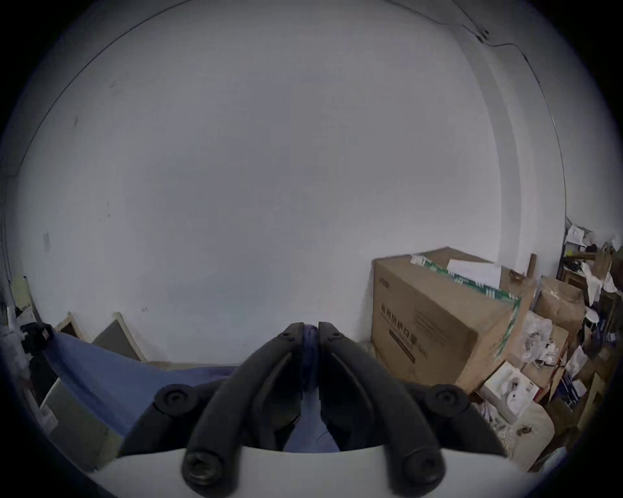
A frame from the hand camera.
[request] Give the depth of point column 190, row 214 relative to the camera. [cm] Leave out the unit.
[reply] 66.8
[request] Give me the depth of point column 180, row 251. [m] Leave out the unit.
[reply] 0.694
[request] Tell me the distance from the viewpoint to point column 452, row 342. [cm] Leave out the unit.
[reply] 37.6
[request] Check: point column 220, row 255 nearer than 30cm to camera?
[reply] no
